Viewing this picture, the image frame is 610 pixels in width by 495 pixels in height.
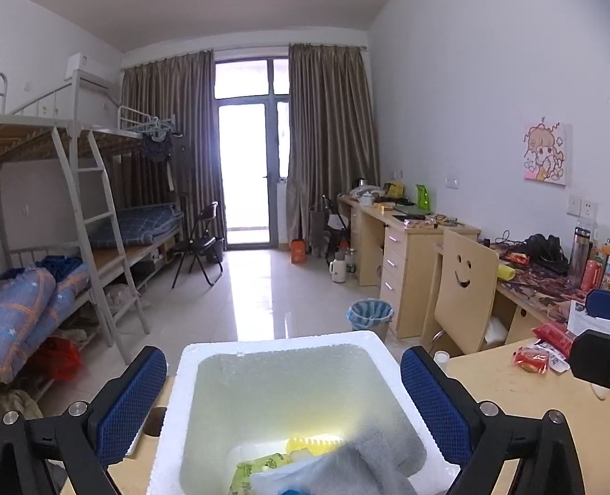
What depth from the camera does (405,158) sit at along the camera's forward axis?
8.495 feet

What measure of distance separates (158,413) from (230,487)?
0.593 feet

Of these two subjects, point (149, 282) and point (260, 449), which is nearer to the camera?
point (260, 449)

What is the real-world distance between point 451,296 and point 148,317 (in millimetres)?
2023

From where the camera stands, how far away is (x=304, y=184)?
129.57 inches

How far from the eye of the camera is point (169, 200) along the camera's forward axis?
3209 mm

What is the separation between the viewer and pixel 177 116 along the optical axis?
2.96 meters

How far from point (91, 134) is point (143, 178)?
6.461 feet

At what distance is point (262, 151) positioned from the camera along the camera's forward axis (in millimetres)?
3400

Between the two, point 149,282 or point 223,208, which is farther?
point 223,208

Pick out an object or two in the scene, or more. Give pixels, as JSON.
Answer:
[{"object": "sock", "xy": [368, 488]}]

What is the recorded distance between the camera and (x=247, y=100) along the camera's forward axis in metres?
3.19

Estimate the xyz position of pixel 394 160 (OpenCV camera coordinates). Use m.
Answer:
(0.978, -0.950, 2.859)

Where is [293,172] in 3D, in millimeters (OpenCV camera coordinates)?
(-126, -903, 3322)

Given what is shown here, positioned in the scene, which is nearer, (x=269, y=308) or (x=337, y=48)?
(x=269, y=308)

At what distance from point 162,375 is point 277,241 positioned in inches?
141.80

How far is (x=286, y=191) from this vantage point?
343.9 centimetres

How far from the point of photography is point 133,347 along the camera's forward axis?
151.0cm
